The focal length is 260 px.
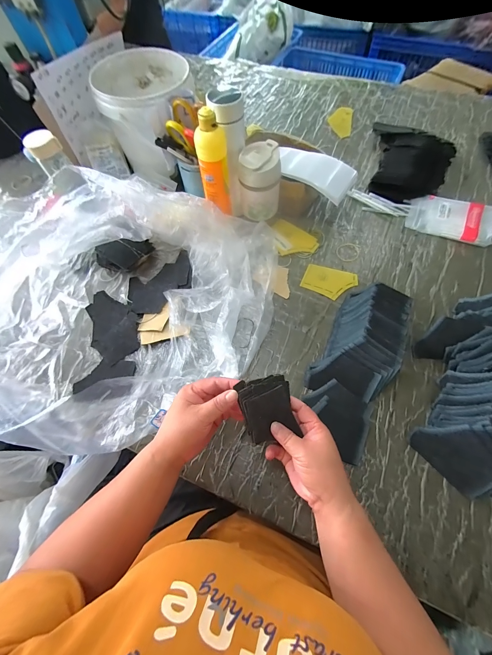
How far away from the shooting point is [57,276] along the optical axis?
0.517 m

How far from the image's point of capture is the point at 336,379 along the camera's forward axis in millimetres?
438

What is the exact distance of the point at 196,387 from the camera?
13.53 inches

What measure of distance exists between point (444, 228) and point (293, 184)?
13.18 inches

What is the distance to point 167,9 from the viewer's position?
1.662m

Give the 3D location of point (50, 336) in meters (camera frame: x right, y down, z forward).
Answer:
(-0.350, 0.016, 0.473)

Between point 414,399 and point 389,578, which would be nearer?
point 389,578

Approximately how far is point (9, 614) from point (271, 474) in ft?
0.945

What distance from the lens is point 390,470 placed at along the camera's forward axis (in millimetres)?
385

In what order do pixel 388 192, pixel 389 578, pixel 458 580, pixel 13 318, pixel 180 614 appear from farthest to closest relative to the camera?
1. pixel 388 192
2. pixel 13 318
3. pixel 458 580
4. pixel 389 578
5. pixel 180 614

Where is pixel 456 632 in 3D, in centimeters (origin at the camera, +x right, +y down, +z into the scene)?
(29.9, 43.4, 37.4)

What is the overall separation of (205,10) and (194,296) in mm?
2386

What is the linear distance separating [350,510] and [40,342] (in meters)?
0.541

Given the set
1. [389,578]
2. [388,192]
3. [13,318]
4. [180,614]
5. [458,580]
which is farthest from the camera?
[388,192]

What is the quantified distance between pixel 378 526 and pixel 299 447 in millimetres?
172

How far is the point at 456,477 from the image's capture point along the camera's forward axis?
0.374 meters

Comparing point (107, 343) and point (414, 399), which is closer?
point (414, 399)

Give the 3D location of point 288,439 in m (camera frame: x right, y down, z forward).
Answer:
(0.054, 0.141, 0.333)

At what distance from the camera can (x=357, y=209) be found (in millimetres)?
621

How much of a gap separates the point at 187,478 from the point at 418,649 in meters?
0.294

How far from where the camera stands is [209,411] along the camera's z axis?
0.323 metres

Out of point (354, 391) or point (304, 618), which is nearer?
point (304, 618)

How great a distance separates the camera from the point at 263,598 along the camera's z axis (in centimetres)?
22.1
